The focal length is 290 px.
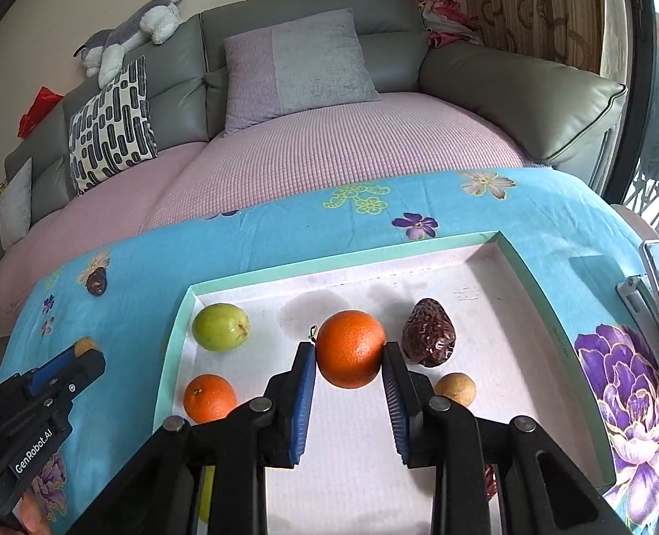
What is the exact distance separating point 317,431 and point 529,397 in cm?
14.9

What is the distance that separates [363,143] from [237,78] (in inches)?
18.86

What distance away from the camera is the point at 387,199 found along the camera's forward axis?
335 mm

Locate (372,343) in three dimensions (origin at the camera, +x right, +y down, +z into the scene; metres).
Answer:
(0.018, 0.032, 0.116)

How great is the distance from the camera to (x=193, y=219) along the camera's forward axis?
0.398 m

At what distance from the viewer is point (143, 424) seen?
0.186m

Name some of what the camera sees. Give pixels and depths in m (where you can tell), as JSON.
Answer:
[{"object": "dark wrinkled date", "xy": [429, 332], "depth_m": 0.170}, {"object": "stand", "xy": [642, 312]}, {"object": "small tan fruit", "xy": [455, 386], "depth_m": 0.151}, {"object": "large orange", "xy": [350, 348], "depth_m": 0.114}, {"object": "green fruit", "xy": [220, 328], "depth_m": 0.205}, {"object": "teal-rimmed tray", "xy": [328, 266], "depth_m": 0.244}]

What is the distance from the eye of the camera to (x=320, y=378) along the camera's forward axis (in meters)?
0.196

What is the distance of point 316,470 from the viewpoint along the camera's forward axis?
0.149 m

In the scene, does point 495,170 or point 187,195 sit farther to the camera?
point 187,195

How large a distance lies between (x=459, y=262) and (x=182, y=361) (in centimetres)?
26.1

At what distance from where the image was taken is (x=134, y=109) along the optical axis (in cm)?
67.2

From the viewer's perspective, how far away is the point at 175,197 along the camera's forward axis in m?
0.479

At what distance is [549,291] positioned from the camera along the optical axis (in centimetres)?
20.0

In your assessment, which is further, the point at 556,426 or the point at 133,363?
the point at 133,363

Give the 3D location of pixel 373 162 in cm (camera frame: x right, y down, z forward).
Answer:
(6.7, -16.2, 41.8)

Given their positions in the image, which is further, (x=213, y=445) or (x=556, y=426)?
(x=556, y=426)

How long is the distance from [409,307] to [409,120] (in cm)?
43.3
